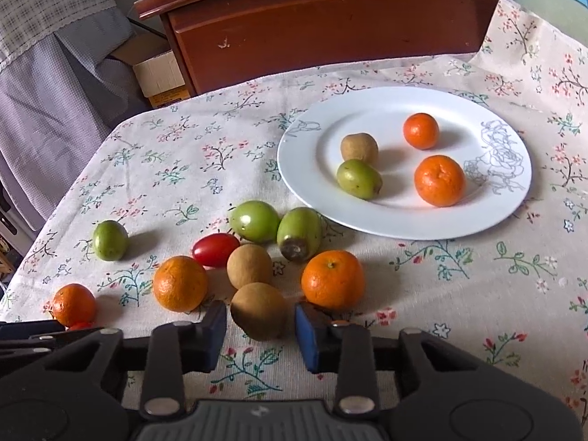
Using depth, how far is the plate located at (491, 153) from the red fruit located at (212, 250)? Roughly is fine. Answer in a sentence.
The distance from the plate located at (491, 153) to the red fruit located at (212, 250) is 222 mm.
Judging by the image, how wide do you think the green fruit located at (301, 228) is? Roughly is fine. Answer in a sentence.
The green fruit located at (301, 228) is approximately 26 mm in width.
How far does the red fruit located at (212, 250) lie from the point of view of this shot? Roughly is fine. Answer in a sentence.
The distance from the camera to the red fruit located at (212, 250) comes out to 203 mm.
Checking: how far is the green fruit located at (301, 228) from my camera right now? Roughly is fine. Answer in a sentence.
The green fruit located at (301, 228) has a depth from the camera of 186 mm.
